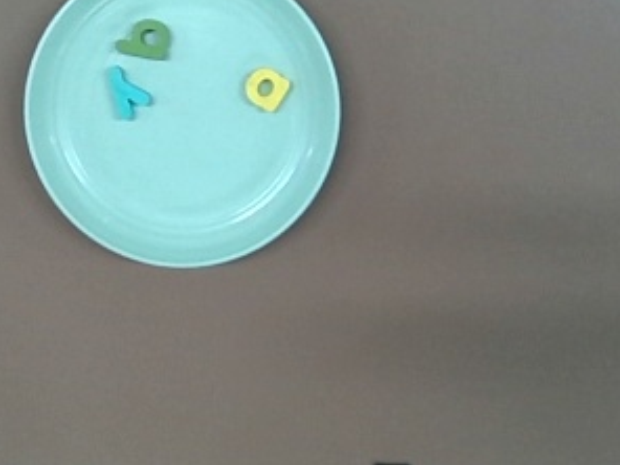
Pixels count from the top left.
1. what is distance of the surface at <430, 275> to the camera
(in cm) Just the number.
57.2
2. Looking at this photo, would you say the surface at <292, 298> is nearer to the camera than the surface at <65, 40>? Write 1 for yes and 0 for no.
0
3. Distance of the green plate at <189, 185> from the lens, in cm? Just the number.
53.4
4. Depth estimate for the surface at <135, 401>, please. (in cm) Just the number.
57.6
